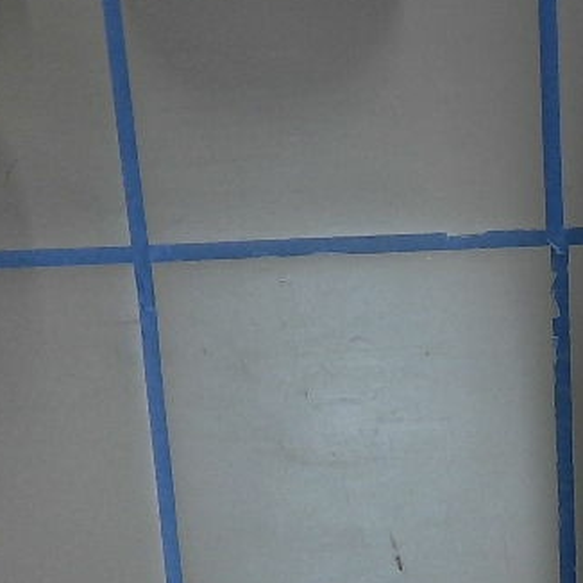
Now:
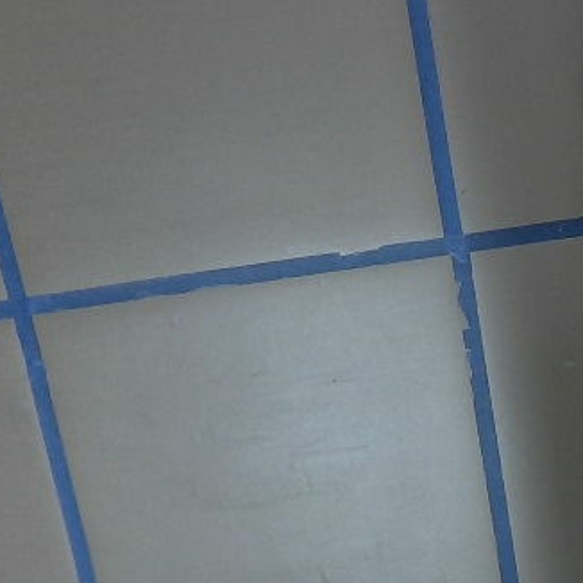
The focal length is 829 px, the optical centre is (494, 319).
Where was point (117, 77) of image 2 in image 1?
[260, 49]
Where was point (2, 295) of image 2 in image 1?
[126, 241]
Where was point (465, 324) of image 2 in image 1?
[556, 312]
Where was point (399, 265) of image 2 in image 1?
[501, 251]
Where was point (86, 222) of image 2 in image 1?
[214, 180]
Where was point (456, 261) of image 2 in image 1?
[555, 253]
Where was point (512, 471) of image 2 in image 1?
[582, 455]
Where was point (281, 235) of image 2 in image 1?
[394, 211]
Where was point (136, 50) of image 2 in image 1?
[282, 26]
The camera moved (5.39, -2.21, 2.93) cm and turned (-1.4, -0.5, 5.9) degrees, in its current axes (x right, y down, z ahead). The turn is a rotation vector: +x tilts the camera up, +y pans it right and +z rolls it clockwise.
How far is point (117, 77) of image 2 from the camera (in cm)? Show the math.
Same point in image 1: (260, 49)
Lens distortion: small
With the camera's turn undone = (260, 49) rotated by (1.4, 0.5, -5.9) degrees = (238, 53)
Disparity in x = 238 − 117 = 121 px
Pixels from centre = 238 − 494 = -256 px
Depth = (focal length × move right − pixels from centre × move ahead) ÷ disparity = (829 × 5.39 − (-256) × 2.93) ÷ 121 = (4468.31 − (-750.08)) ÷ 121 = 5218.39 ÷ 121 = 43.1 cm
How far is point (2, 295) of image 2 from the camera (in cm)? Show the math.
Same point in image 1: (126, 241)
Lens distortion: small
With the camera's turn undone = (126, 241) rotated by (1.4, 0.5, -5.9) degrees = (127, 259)
Disparity in x = 127 − 2 = 125 px
Pixels from centre = 127 − 494 = -367 px
Depth = (focal length × move right − pixels from centre × move ahead) ÷ disparity = (829 × 5.39 − (-367) × 2.93) ÷ 125 = (4468.31 − (-1075.31)) ÷ 125 = 5543.62 ÷ 125 = 44.3 cm
